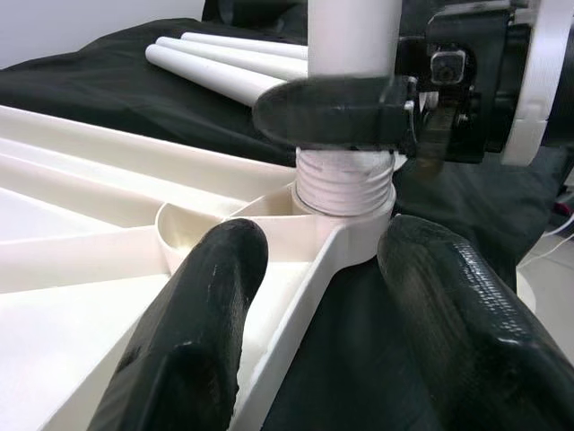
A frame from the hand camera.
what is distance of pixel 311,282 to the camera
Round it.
Somewhere near 6 inches.

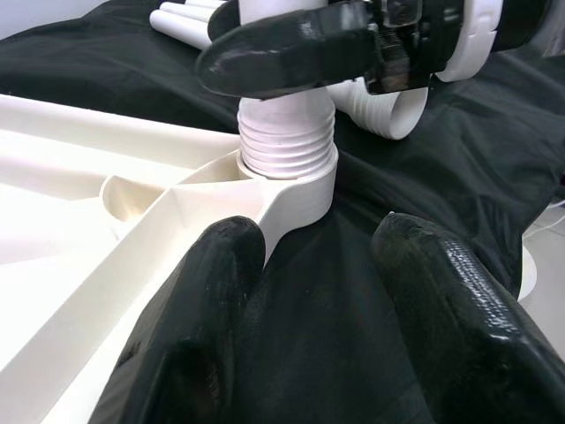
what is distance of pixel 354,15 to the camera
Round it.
Somewhere near 5 inches.

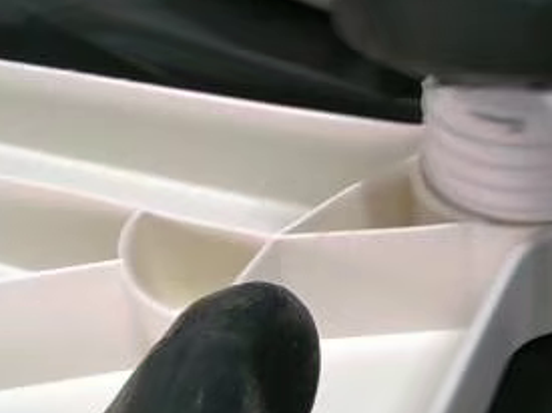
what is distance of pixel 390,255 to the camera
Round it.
Somewhere near 7 inches.

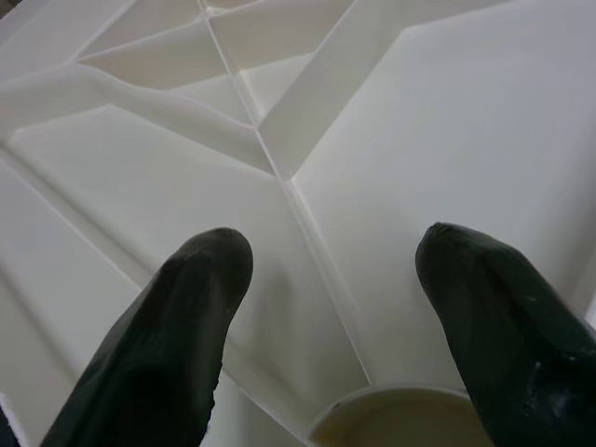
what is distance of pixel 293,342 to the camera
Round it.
Somewhere near 5 inches.

